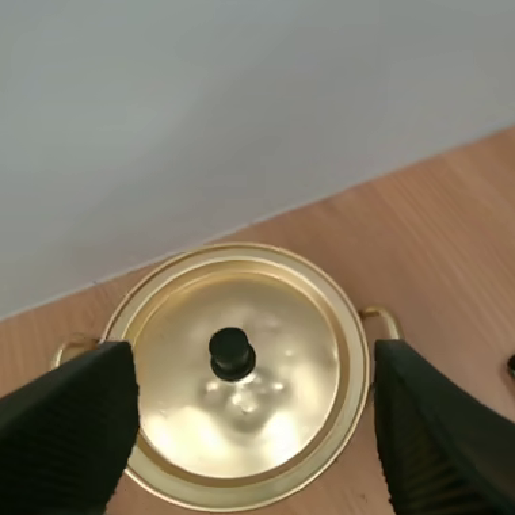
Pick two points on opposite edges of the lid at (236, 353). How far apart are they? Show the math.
Real span ≈ 16.3 cm
Opposite edges: (217, 246), (264, 504)
Apparent span = √((264 − 217)² + (504 − 246)²) = 262 px
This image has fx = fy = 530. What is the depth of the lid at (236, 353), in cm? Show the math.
Distance from the camera = focal length × real span ÷ apparent span = 530 × 16.3 ÷ 262 = 33.0 cm
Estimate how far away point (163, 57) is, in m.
0.294
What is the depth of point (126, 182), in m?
0.357
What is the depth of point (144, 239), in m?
0.416
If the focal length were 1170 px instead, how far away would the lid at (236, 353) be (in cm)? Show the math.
Distance from the camera = focal length × real span ÷ apparent span = 1170 × 16.3 ÷ 262 = 72.8 cm
